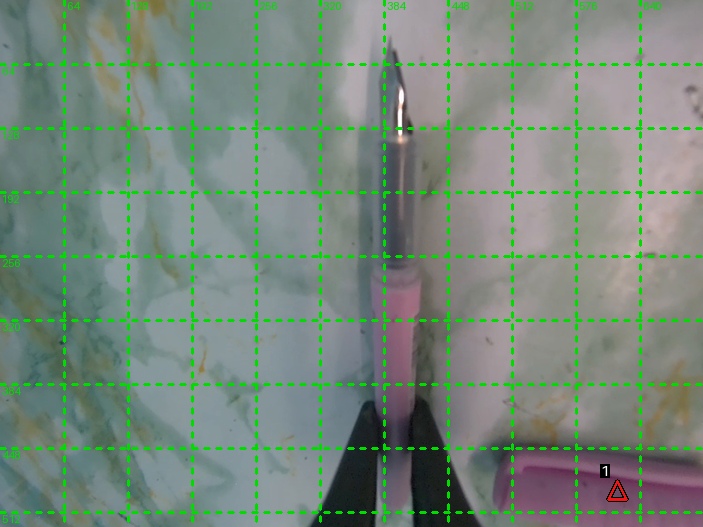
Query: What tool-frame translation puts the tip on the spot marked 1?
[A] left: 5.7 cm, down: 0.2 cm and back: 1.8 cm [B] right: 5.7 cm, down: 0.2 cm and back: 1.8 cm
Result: B
